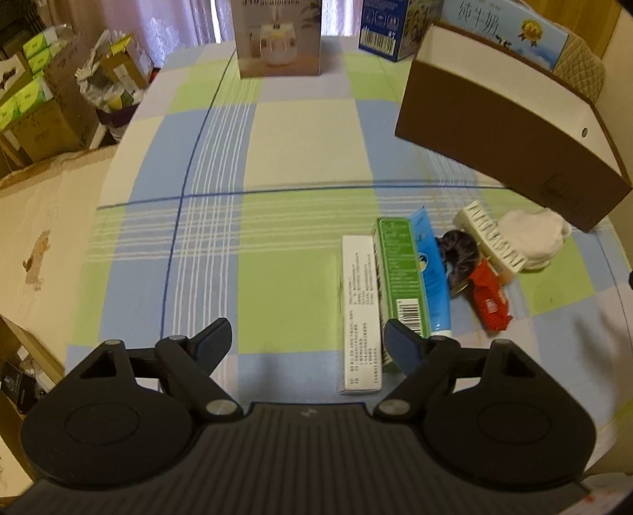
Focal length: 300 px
Q1. What's the distance from my viewpoint to pixel x=499, y=355? I need it in inches. Round it. Reply in plain English.
A1. The camera depth at pixel x=499, y=355 is 3 in.

Q2. What's the as-the-crow-flies distance from pixel x=256, y=150 to pixel x=163, y=216? I need it in inches. Round it. Reply in plain English.
A2. The real-world distance between pixel x=256, y=150 and pixel x=163, y=216 is approximately 5 in.

Q3. I need to know which is nearer the camera, pixel x=209, y=297 or pixel x=163, y=216. Reply in plain English.
A3. From the camera's viewpoint, the closer of pixel x=209, y=297 and pixel x=163, y=216 is pixel x=209, y=297.

Q4. Which is further off, pixel x=348, y=249 or pixel x=256, y=150? Reply in plain English.
A4. Of pixel x=348, y=249 and pixel x=256, y=150, the camera is farther from pixel x=256, y=150.

